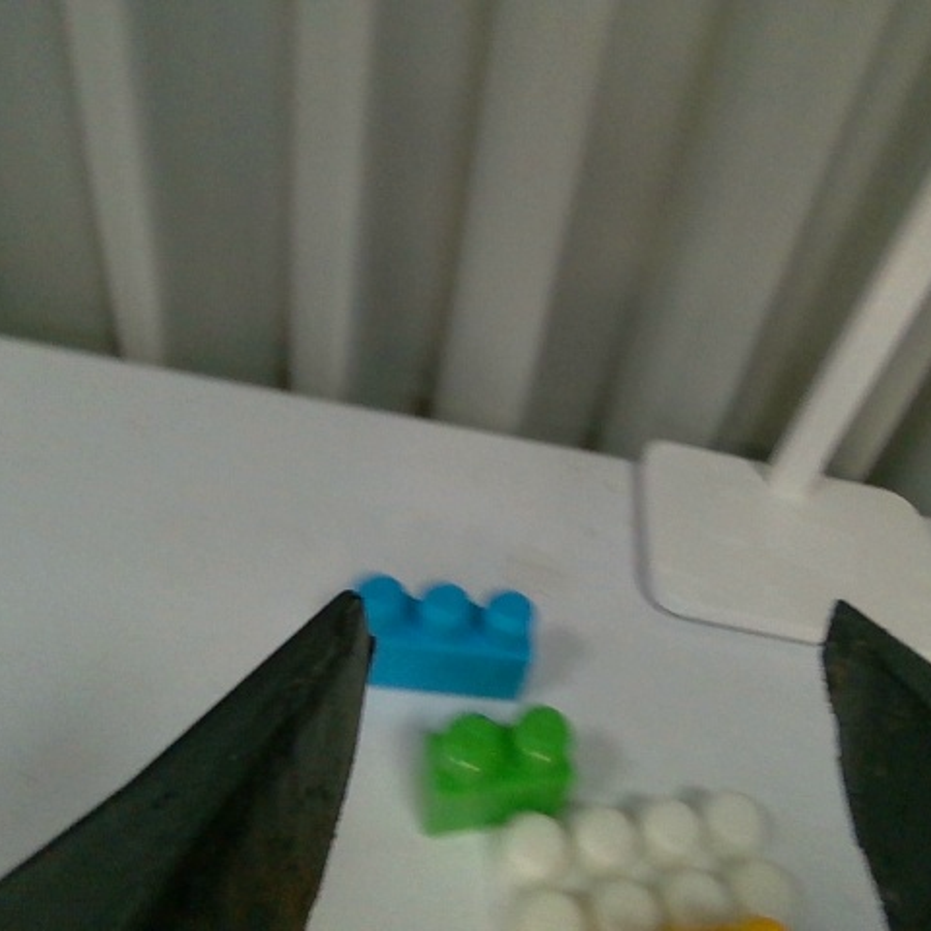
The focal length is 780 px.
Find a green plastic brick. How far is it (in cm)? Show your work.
Pixel: (491, 770)
Endpoints: (424, 777), (570, 761)
Apparent span = sqrt((570 - 424)**2 + (777 - 761)**2) = 147 px
Real span ~ 6.3 cm
Depth = focal length * real span / apparent span = 780 * 6.3 / 147 = 33.4 cm
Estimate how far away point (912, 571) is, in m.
0.568
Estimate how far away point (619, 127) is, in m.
0.519
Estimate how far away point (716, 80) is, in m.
0.496
